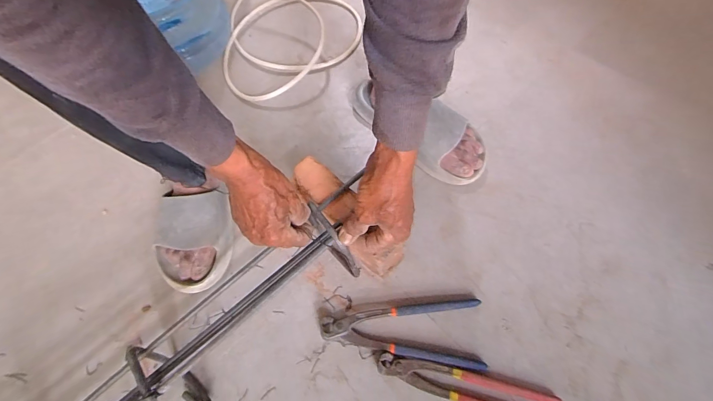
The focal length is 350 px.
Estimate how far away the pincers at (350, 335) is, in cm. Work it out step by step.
Endpoints: (319, 307), (473, 307)
Actual size ~ 21.0 cm
Size in the image = 473 - 319 = 154 px
Distance = focal length * actual size / size in the image = 350 * 21.0 / 154 = 47.7 cm
